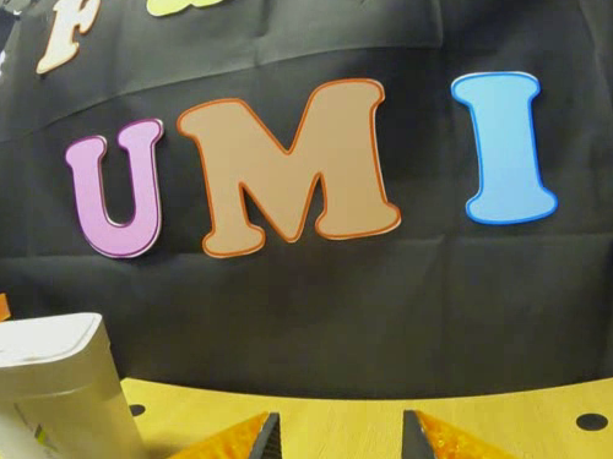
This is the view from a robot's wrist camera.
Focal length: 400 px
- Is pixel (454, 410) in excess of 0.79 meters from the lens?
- no
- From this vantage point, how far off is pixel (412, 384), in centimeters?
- 60.0 centimeters
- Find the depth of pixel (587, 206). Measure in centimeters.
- 49.8 centimeters
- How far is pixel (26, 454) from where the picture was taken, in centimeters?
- 27.7 centimeters
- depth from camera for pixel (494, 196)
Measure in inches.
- 21.1 inches
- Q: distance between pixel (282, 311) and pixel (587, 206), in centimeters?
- 51.7 centimeters
